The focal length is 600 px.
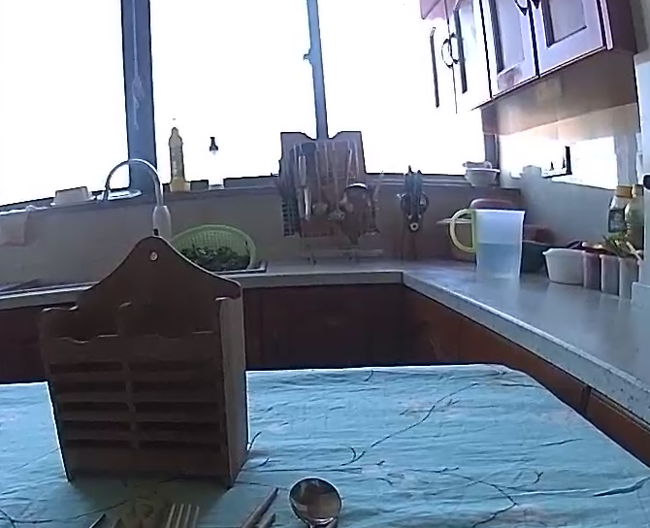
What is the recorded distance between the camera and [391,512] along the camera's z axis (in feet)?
1.15

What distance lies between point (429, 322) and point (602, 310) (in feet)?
1.42

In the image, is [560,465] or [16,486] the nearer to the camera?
[16,486]

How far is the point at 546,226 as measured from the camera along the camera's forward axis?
74.36 inches

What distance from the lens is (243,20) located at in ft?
6.89

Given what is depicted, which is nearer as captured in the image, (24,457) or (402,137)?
(24,457)

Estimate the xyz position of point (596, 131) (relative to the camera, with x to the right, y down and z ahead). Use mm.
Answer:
(749, -404, 1521)

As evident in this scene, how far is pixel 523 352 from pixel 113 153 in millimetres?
1768

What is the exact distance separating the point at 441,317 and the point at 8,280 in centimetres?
156.3

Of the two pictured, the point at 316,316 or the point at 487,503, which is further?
the point at 316,316

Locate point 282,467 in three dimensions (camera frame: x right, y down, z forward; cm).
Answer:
(-3.1, 15.1, 42.7)

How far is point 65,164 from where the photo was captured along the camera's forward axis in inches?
81.34

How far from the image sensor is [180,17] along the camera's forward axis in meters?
2.07

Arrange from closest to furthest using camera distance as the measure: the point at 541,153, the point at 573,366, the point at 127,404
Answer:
the point at 127,404 → the point at 573,366 → the point at 541,153

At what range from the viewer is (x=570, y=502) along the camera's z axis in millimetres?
359

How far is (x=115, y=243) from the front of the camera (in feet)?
6.46

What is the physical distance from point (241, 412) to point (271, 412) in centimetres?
12.1

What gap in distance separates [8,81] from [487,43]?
1.68 metres

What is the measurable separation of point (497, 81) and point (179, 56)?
3.793ft

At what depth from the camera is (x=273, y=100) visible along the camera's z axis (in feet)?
7.03

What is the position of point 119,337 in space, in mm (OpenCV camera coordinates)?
(-142, 48, 395)

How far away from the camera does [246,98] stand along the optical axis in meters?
2.13

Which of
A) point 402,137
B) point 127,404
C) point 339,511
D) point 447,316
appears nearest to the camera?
point 339,511
